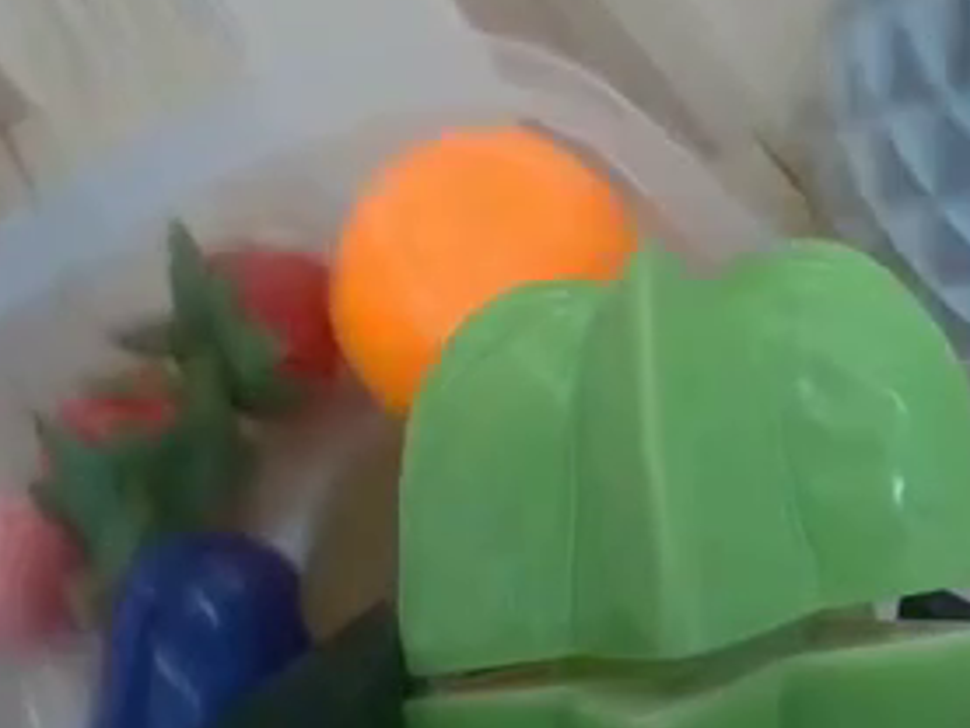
the green leaf near (705, 470) actual length ... 1.8in.
the green leaf near (705, 470) real width ... 1.2in.
dist the fruit near (488, 211) to the green leaf near (705, 470) ... 4.0in.
the fruit near (488, 211) observed depth ... 7.0in.
